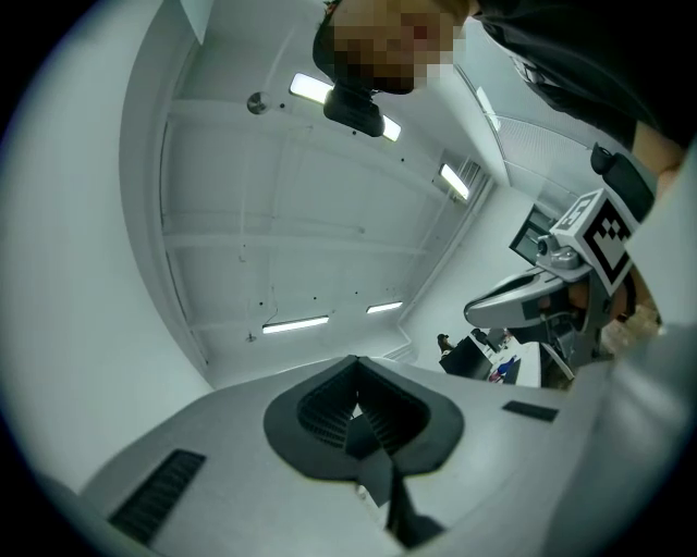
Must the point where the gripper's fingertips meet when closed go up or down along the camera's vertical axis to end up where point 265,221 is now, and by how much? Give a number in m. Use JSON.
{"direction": "up", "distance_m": 0.811}

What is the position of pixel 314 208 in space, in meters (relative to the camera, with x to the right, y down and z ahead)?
(-0.505, -0.999, 2.195)

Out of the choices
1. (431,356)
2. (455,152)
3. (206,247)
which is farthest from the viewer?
(431,356)

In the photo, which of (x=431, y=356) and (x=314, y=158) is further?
(x=431, y=356)

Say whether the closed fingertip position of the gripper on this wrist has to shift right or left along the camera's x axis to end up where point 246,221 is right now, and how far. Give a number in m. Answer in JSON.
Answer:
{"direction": "left", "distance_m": 1.321}

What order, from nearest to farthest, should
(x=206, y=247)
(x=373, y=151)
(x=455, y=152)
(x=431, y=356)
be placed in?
(x=206, y=247)
(x=373, y=151)
(x=455, y=152)
(x=431, y=356)

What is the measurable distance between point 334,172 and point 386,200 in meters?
1.071

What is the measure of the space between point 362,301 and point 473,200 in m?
3.517

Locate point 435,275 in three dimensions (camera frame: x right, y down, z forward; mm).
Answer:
(2151, -81, 3911)

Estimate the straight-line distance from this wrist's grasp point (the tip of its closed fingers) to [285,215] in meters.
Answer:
2.324

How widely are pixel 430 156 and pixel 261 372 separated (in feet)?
17.354

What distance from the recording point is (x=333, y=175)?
6.684 ft

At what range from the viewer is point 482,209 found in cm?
292.1

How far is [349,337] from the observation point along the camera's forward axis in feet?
13.544

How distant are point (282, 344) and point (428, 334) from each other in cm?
371.1

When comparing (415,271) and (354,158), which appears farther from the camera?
(415,271)

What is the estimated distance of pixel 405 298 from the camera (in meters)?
4.626

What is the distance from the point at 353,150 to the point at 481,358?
2795 mm

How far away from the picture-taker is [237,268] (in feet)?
6.931

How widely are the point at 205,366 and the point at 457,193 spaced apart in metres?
5.671

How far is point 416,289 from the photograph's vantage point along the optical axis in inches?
170.82

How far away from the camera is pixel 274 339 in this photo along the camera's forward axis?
10.590 ft

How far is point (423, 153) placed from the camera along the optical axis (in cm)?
239.5

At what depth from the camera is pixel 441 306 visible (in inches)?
151.66

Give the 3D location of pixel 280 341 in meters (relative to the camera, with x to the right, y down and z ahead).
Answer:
(-1.527, 1.368, 3.344)

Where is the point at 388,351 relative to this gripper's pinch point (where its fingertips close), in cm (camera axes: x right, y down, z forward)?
(100.9, 189.8, 402.1)
